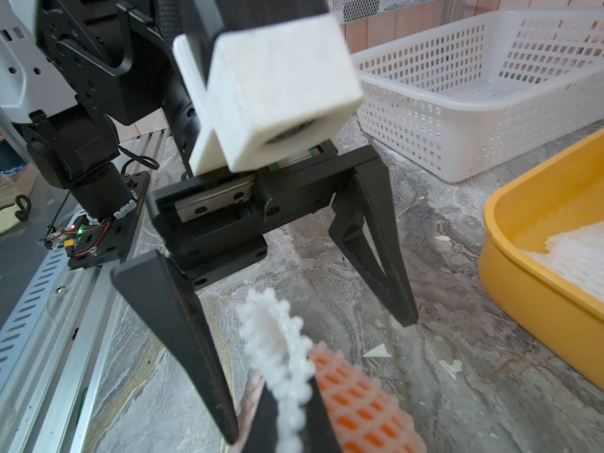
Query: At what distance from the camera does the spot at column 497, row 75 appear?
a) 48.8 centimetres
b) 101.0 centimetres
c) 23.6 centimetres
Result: a
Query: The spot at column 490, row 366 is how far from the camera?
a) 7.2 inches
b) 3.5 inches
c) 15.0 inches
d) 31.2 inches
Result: a
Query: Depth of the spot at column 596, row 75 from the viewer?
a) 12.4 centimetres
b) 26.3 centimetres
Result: b
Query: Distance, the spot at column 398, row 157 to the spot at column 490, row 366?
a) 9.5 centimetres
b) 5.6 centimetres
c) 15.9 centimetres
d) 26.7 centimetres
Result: d
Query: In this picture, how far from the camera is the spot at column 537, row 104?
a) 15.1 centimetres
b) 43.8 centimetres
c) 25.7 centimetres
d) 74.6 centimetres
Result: c
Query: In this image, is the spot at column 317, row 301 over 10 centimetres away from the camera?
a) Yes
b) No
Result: a
